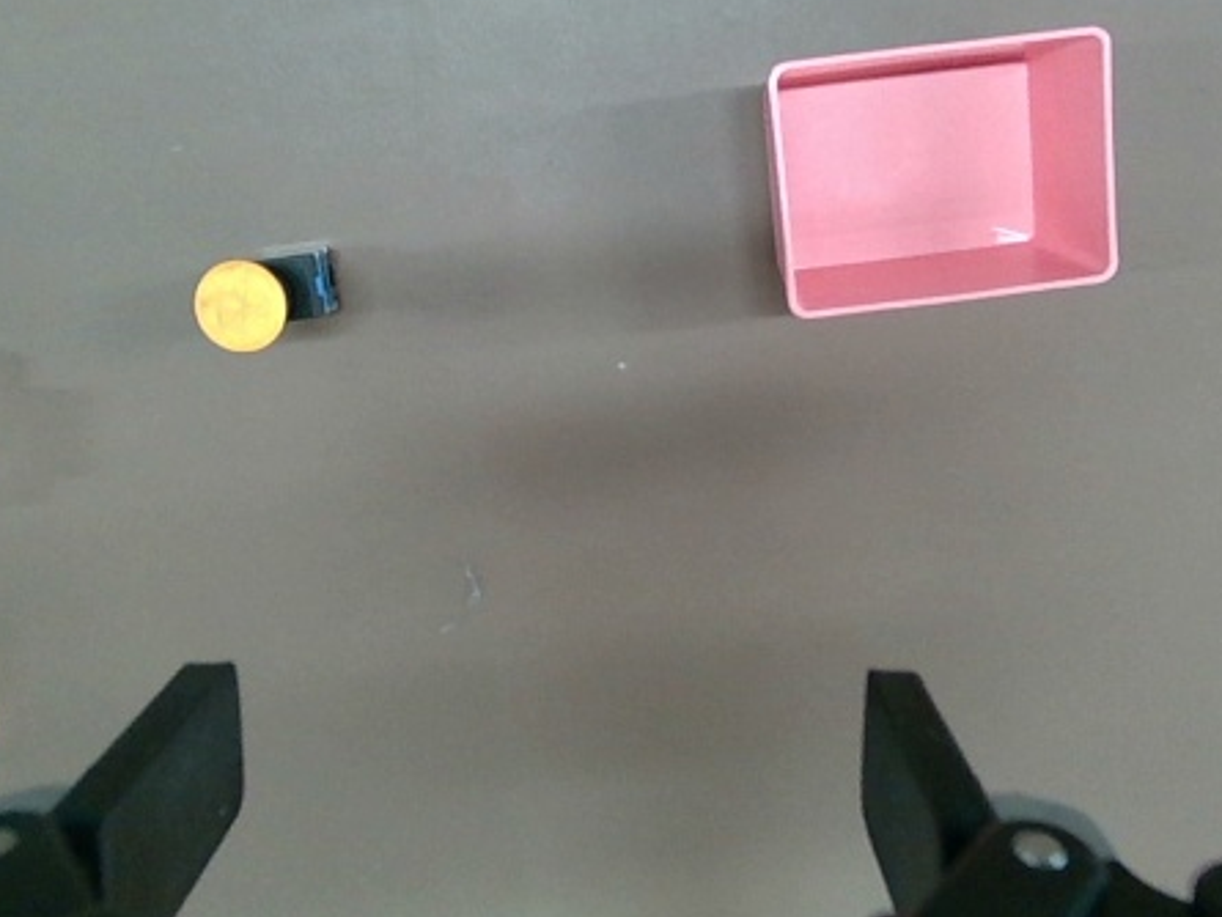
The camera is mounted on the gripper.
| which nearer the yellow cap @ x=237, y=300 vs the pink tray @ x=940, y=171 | The yellow cap |
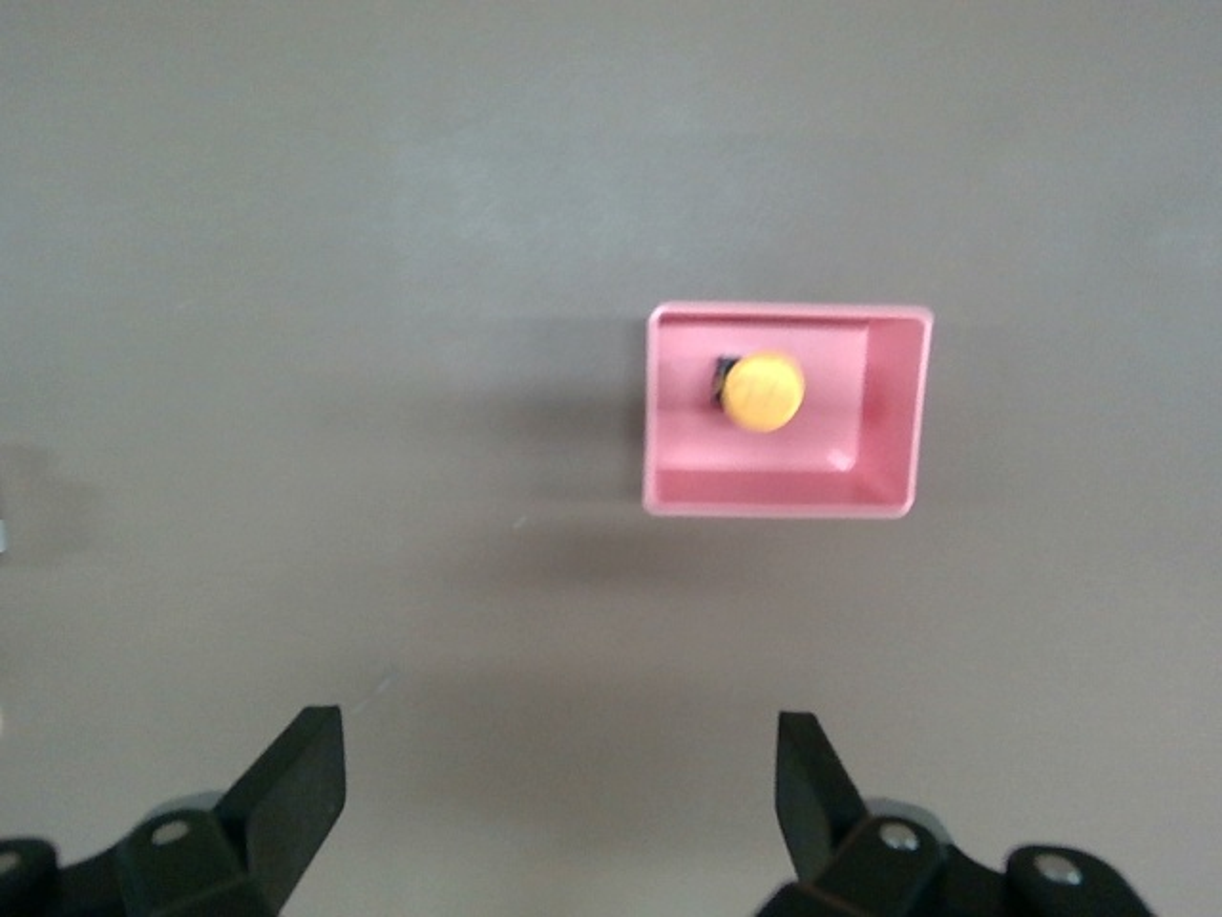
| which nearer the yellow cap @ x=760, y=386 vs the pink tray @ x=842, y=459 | The yellow cap |
